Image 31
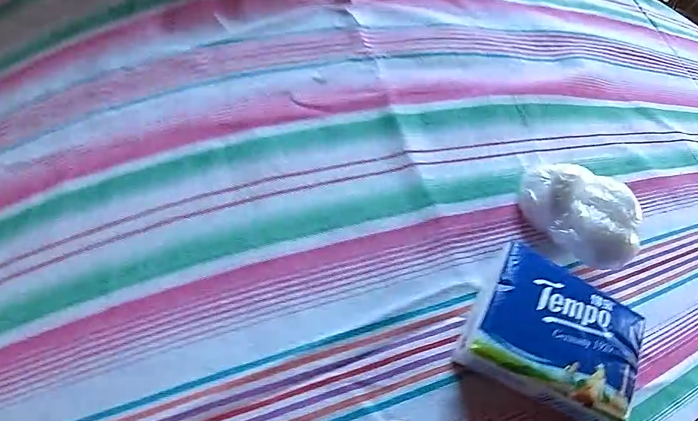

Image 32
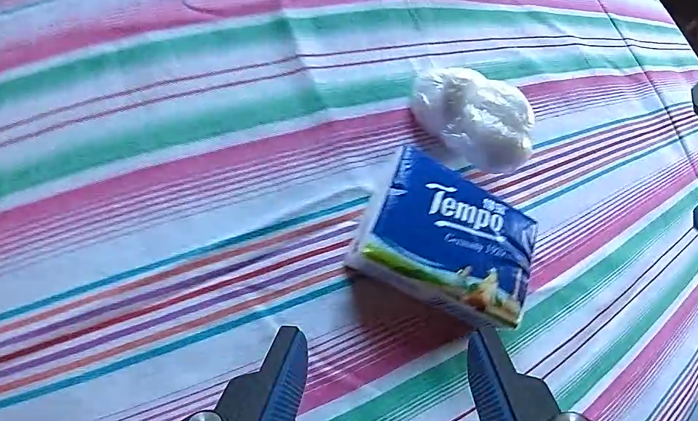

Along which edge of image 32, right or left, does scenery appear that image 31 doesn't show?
right
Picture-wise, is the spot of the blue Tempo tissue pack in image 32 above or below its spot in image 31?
above
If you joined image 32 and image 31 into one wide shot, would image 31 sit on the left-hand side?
yes
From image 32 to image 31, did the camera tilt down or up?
up
